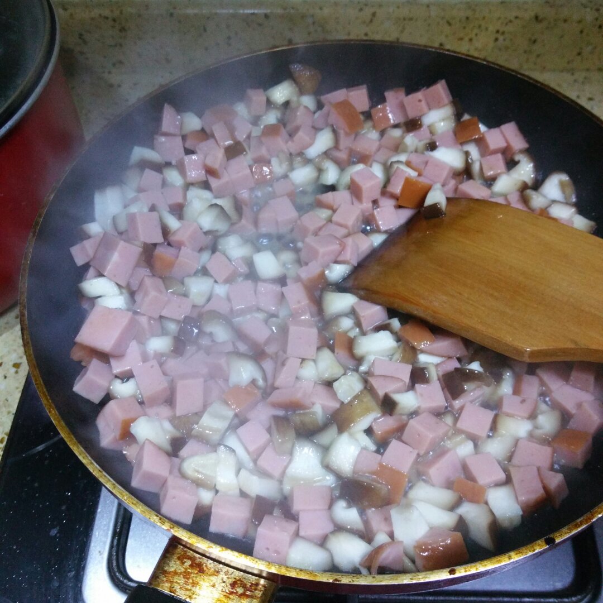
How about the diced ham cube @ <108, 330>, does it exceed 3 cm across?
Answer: no
